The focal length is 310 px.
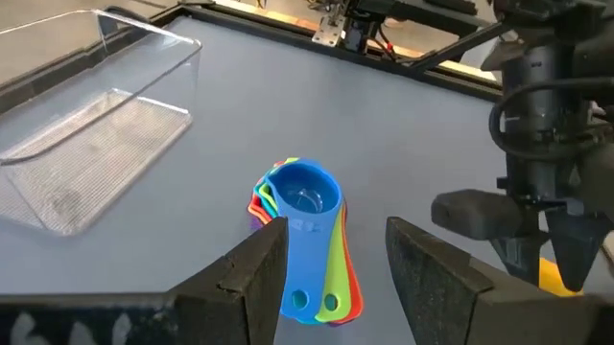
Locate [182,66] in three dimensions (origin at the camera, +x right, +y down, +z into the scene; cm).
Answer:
(-13.3, -11.4, 32.3)

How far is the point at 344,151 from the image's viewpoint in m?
0.425

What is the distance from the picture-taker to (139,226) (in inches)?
11.19

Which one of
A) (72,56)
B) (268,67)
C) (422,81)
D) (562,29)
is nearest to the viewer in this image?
(562,29)

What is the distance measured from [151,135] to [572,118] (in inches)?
15.81

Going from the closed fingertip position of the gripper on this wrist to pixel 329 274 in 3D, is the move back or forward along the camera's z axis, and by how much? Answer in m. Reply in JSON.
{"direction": "forward", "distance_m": 0.120}

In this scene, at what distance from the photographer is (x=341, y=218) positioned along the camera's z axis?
0.845ft

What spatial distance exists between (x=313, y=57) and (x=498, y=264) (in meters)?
0.489

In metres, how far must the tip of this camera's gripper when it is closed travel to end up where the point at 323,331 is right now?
0.175

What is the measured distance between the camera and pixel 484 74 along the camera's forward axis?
0.710 meters

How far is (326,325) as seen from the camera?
252 millimetres

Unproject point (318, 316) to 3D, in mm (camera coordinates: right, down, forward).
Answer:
(6, 99, 218)

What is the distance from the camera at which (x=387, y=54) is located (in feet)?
2.146

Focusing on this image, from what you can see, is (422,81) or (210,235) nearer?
(210,235)

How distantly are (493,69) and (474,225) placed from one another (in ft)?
0.445

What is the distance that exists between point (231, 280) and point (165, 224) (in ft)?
0.848

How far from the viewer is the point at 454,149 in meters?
0.487

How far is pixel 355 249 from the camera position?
1.019 ft

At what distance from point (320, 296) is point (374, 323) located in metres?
0.072

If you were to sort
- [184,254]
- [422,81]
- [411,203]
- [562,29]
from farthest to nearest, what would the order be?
1. [422,81]
2. [411,203]
3. [184,254]
4. [562,29]

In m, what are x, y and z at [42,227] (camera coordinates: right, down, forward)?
(-0.231, 0.045, 0.265)

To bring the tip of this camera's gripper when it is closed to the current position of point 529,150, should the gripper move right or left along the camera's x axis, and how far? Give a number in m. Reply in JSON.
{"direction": "right", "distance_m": 0.152}

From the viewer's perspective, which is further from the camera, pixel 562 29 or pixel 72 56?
pixel 72 56

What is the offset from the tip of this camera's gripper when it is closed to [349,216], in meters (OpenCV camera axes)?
(0.034, 0.025, 0.233)

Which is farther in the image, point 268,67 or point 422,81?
point 422,81

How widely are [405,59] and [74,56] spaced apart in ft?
1.896

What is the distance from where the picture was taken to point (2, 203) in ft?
0.891
